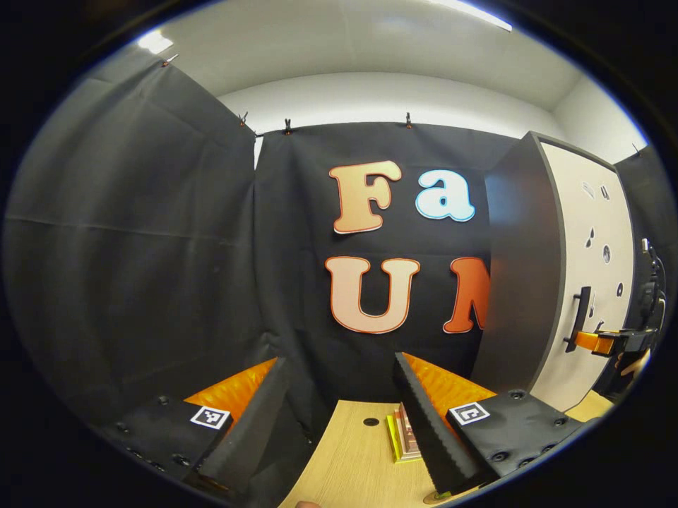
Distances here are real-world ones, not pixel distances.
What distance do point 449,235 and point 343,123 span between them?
75.8 cm

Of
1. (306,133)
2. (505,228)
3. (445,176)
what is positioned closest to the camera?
(505,228)

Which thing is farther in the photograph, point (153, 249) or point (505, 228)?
point (505, 228)

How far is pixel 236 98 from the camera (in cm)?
120.3

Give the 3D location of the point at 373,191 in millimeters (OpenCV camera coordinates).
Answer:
(137, -279, 848)

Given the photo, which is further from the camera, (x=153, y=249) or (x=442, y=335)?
(x=442, y=335)

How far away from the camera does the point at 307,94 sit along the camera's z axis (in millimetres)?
1063

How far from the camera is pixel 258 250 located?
0.844m

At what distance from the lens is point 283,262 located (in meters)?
0.880

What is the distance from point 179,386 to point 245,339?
35.1 cm

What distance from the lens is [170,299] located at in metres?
0.449

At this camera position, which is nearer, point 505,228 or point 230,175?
point 505,228

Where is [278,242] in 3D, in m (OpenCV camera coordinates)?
(-0.242, -0.054, 0.882)

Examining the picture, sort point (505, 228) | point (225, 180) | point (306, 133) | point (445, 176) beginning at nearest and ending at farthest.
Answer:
point (505, 228), point (225, 180), point (445, 176), point (306, 133)

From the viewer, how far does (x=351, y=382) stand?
82.1cm

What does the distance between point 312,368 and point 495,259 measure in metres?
0.873

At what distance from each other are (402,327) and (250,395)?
0.773 meters

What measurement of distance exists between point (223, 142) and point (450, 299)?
105.5 cm

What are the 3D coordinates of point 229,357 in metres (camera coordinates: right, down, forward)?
(-0.369, 0.396, 0.626)

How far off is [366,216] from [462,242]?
380 mm

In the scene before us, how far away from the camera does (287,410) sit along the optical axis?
78.6 centimetres

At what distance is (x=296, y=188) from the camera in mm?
917

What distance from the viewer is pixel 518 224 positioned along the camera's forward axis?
42.5 centimetres
